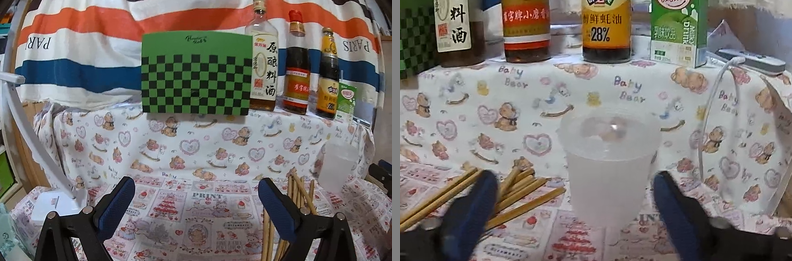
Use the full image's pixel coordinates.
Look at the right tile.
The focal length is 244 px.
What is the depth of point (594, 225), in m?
0.23
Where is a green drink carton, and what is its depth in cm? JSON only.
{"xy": [679, 19], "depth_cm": 25.3}
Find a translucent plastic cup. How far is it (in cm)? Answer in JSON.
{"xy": [609, 158], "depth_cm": 18.7}
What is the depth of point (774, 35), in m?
0.27
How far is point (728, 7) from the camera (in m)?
0.20
